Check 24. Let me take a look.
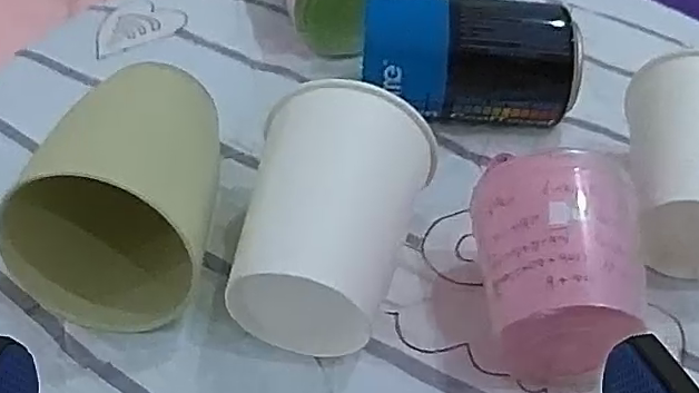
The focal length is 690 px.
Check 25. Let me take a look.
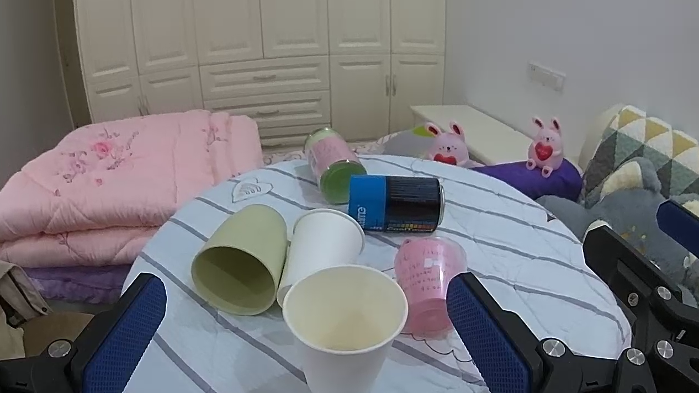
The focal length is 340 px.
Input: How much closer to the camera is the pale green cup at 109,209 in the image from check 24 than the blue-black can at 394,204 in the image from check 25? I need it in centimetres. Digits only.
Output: 7
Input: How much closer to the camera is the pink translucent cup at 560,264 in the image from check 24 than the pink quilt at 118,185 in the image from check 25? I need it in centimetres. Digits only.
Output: 65
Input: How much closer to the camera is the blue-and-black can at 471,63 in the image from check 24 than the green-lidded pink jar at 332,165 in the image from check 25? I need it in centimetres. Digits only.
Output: 11
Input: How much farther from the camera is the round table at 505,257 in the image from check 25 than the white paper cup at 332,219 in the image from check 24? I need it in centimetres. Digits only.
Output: 10
